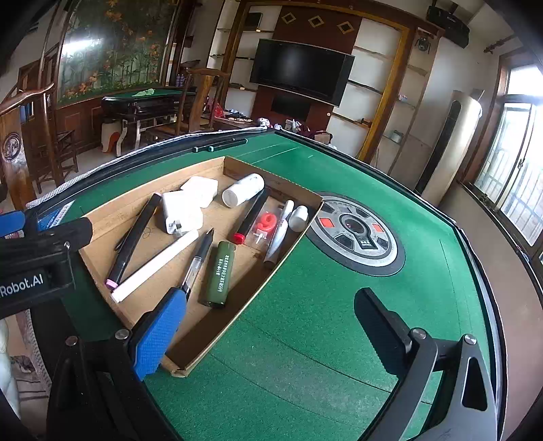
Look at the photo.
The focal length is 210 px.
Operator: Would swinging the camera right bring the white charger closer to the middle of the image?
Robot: no
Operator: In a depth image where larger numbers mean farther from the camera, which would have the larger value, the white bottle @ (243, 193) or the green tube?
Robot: the white bottle
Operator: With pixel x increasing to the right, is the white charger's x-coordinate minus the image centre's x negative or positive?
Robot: negative
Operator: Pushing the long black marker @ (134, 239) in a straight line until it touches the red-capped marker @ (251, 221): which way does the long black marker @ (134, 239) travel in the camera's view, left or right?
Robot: right
